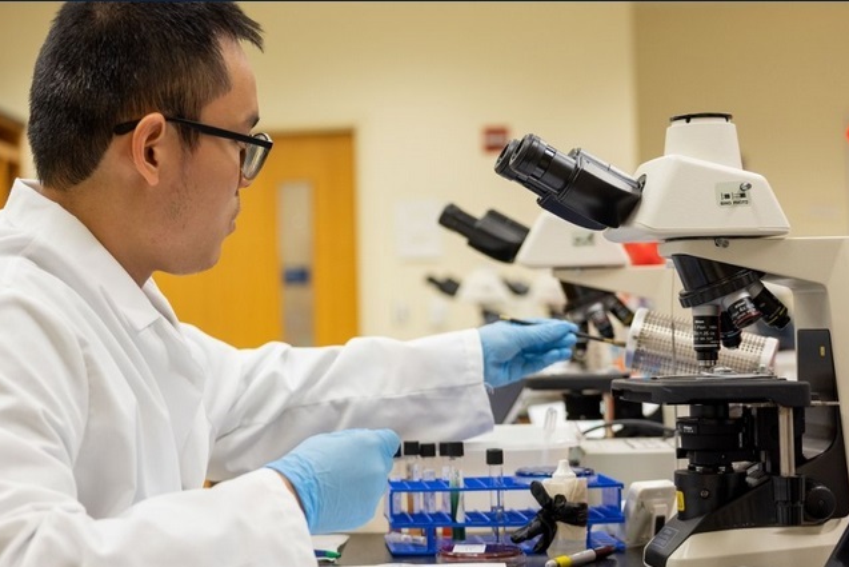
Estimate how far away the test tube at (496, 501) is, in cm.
149.8
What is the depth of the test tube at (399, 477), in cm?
148.0
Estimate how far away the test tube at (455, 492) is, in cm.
148.1
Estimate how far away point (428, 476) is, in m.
1.547
